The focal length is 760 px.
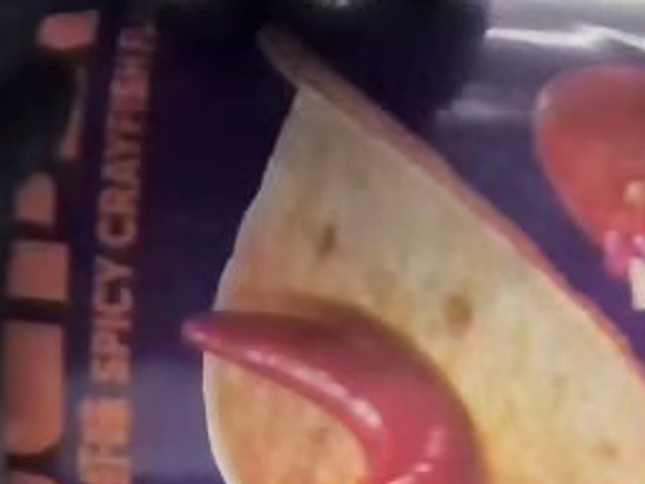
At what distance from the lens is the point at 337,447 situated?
0.244ft

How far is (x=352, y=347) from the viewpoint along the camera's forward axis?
0.242 feet

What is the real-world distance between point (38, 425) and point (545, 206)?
0.169ft

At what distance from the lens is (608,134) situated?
0.264 feet

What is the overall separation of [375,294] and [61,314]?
30mm

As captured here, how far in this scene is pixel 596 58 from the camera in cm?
8.4

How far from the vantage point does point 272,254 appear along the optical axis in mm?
73

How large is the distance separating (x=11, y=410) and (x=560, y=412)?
0.051 metres

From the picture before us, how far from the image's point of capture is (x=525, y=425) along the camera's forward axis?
0.079 meters

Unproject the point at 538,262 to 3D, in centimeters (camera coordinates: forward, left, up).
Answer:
(7.8, -1.9, -0.2)

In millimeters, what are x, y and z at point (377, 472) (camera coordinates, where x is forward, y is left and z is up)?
(76, -5, -22)

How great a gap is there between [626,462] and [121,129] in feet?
0.185

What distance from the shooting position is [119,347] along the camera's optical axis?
69mm

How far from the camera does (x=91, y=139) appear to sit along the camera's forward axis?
0.227 feet
